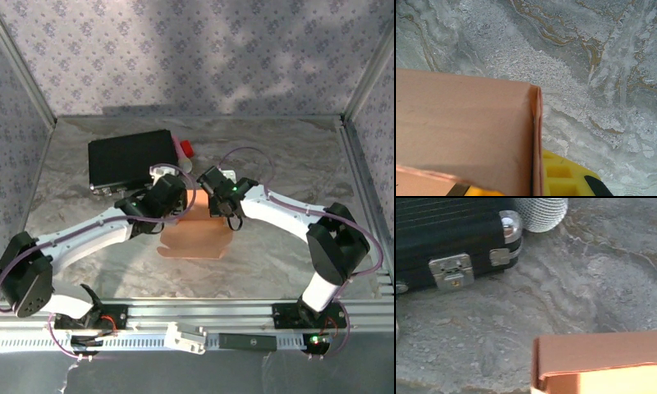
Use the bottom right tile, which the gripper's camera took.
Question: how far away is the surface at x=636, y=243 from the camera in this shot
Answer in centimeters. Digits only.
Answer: 29.2

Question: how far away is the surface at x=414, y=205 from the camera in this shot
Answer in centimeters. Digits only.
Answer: 21.2

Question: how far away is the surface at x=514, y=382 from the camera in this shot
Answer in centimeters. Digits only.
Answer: 23.2

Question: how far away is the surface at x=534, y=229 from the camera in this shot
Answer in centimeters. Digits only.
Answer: 26.7

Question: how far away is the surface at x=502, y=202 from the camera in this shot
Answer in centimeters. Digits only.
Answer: 21.7

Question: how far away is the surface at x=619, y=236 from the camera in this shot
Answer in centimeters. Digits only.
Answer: 29.3

